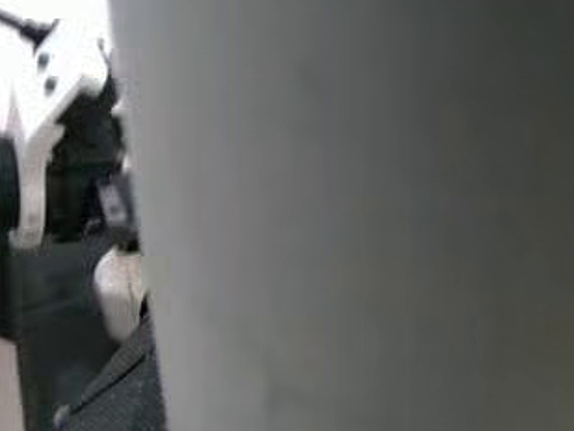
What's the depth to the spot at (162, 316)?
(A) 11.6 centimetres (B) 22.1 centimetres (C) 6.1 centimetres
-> (C) 6.1 centimetres
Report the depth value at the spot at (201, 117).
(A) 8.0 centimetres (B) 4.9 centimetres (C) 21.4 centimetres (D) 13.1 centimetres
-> (B) 4.9 centimetres
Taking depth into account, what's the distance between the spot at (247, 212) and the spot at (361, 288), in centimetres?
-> 0.9 centimetres.
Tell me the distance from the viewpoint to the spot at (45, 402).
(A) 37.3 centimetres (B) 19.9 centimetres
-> (A) 37.3 centimetres
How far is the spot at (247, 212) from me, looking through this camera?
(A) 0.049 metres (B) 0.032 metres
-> (A) 0.049 metres
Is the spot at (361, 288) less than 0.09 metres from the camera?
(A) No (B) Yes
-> (B) Yes
